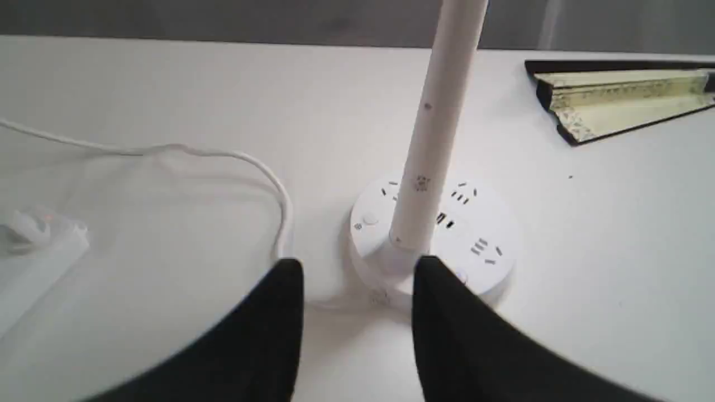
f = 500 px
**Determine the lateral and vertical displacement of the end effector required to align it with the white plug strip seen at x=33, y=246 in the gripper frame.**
left: 25.5 cm, down: 12.7 cm

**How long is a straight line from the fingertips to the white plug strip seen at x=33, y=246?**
approximately 38.7 cm

